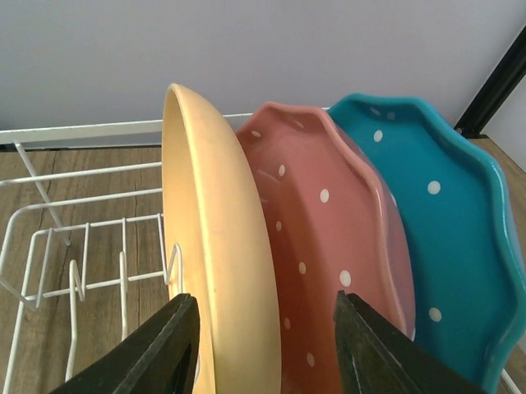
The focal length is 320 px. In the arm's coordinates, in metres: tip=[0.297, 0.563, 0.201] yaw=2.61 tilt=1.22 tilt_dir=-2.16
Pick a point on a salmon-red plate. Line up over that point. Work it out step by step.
Salmon-red plate: at (328, 245)
Where the gripper would land: (266, 312)
Offset right in the image: about 0.032 m
Offset up in the image: about 0.046 m
Image right, in the arm's axes = (cos(yaw), sin(yaw)) = (cos(2.61), sin(2.61)) = (-0.862, 0.507)
Image up, in the arm's axes = (-sin(yaw), cos(yaw)) = (-0.507, -0.862)
Move = offset right * image right + offset up * image up = 0.032 * (-0.862, 0.507) + 0.046 * (-0.507, -0.862) = (-0.051, -0.023) m
Target = tip + move = (0.297, 0.563) + (-0.051, -0.023) = (0.246, 0.540) m
Distance to move = sqrt((-0.051)^2 + (-0.023)^2) = 0.056 m
Lined up already (within 0.02 m)? 0.056 >= 0.02, so no
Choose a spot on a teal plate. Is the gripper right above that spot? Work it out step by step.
Teal plate: at (445, 213)
Where the gripper would land: (266, 312)
Offset right in the image: about 0.087 m
Offset up in the image: about 0.061 m
Image right, in the arm's axes = (cos(yaw), sin(yaw)) = (cos(2.61), sin(2.61)) = (-0.862, 0.507)
Image up, in the arm's axes = (-sin(yaw), cos(yaw)) = (-0.507, -0.862)
Move = offset right * image right + offset up * image up = 0.087 * (-0.862, 0.507) + 0.061 * (-0.507, -0.862) = (-0.106, -0.008) m
Target = tip + move = (0.297, 0.563) + (-0.106, -0.008) = (0.191, 0.555) m
Distance to move = sqrt((-0.106)^2 + (-0.008)^2) = 0.106 m
Lined up (within 0.02 m)? 0.106 >= 0.02, so no
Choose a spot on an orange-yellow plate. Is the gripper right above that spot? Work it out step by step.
Orange-yellow plate: at (218, 245)
Where the gripper would land: (266, 312)
Offset right in the image: about -0.016 m
Offset up in the image: about 0.010 m
Image right, in the arm's axes = (cos(yaw), sin(yaw)) = (cos(2.61), sin(2.61)) = (-0.862, 0.507)
Image up, in the arm's axes = (-sin(yaw), cos(yaw)) = (-0.507, -0.862)
Move = offset right * image right + offset up * image up = -0.016 * (-0.862, 0.507) + 0.010 * (-0.507, -0.862) = (0.009, -0.017) m
Target = tip + move = (0.297, 0.563) + (0.009, -0.017) = (0.306, 0.546) m
Distance to move = sqrt(0.009^2 + (-0.017)^2) = 0.019 m
Lined up (within 0.02 m)? 0.019 < 0.02, so yes
